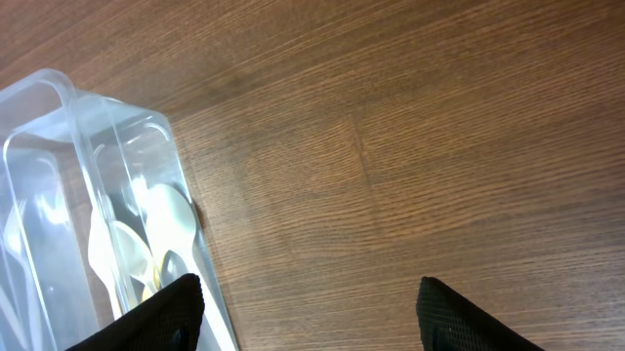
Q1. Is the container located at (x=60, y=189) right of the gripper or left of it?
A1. Looks like left.

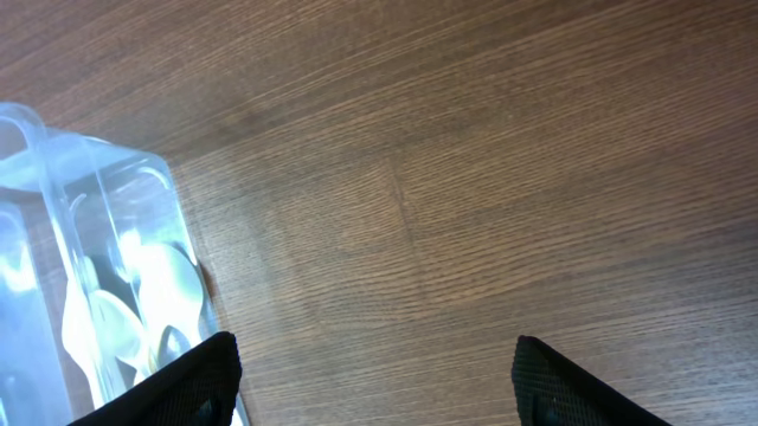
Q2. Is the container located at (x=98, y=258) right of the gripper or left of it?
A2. Looks like left.

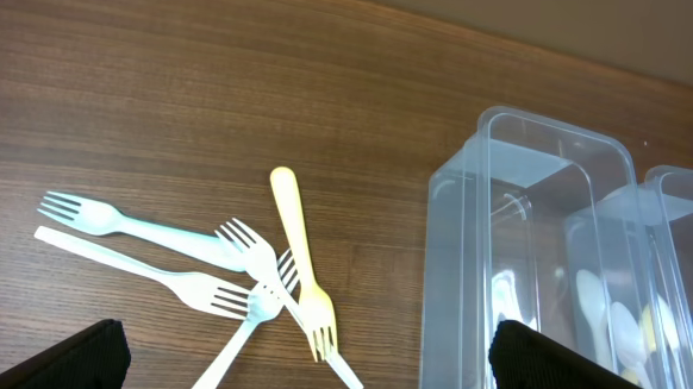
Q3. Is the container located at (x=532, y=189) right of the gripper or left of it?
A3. Looks like right.

